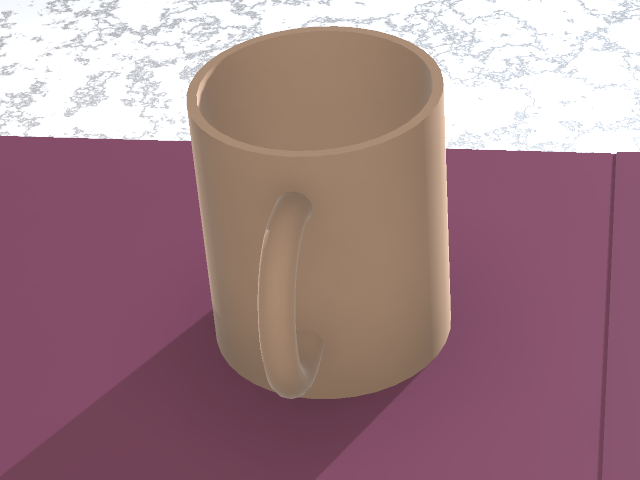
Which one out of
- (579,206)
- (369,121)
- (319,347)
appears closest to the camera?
(319,347)

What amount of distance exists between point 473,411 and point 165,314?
0.11 meters

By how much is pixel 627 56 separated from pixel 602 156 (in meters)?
2.82

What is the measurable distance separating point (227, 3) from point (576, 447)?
3233mm

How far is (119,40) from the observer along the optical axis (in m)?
3.56

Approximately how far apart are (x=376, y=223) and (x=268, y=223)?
3.6cm

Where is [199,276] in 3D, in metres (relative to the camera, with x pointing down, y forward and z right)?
(0.012, 0.571, -0.039)

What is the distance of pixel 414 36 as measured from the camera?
11.459 feet

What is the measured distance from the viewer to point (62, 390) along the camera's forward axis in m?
0.53

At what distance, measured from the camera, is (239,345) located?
0.52 metres

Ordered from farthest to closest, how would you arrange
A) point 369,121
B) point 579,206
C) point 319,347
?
point 579,206
point 369,121
point 319,347

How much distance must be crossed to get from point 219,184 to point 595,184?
0.17 m

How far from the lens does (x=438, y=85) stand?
49.4cm

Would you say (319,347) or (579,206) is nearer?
(319,347)

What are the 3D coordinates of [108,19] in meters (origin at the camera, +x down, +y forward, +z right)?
(-0.461, 3.643, -0.442)

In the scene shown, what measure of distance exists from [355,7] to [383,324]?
3149 mm

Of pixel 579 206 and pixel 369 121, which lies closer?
pixel 369 121

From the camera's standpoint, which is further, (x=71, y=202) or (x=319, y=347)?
(x=71, y=202)

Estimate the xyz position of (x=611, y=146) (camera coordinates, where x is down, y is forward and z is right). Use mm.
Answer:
(-167, 3110, 520)

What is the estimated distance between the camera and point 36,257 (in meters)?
0.59

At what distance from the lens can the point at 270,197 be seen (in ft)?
1.57

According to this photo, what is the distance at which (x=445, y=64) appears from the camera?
339.2 cm

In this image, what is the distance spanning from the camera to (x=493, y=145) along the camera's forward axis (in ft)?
10.30
